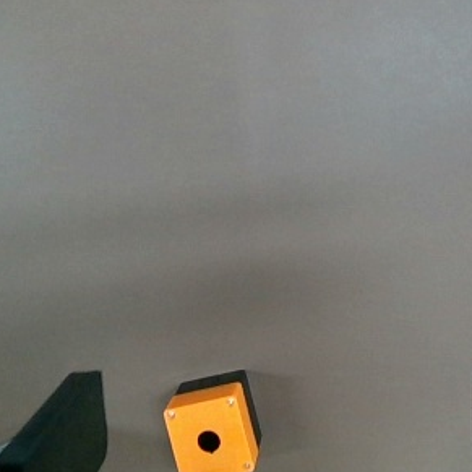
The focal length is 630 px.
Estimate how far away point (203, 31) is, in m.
0.63
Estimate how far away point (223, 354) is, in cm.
65.4
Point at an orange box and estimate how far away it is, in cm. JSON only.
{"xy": [210, 416], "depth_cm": 59.3}
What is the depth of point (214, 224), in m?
0.65
